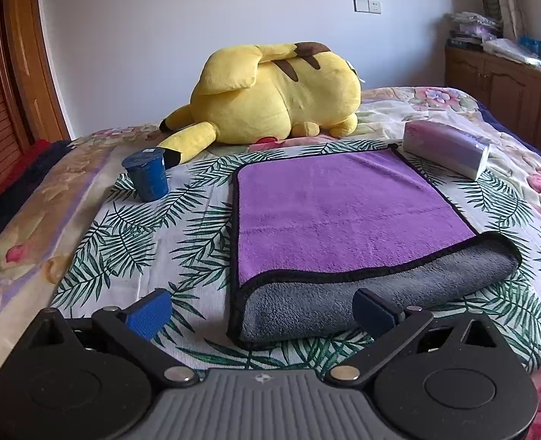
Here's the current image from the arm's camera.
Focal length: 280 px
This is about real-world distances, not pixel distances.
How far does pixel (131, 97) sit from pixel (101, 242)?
1478 millimeters
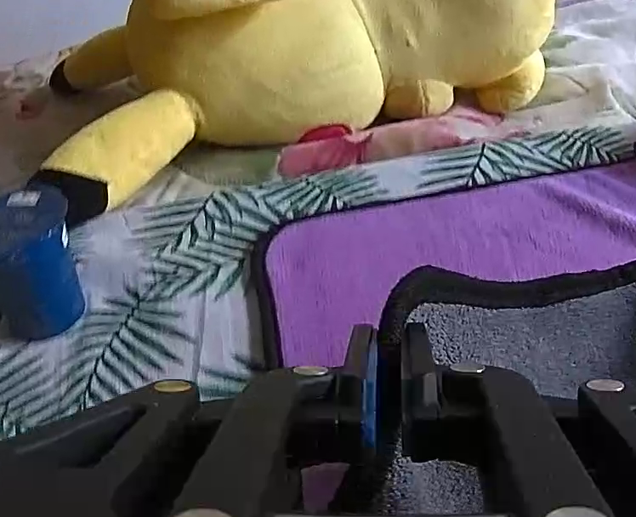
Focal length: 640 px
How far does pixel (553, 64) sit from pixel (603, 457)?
625 millimeters
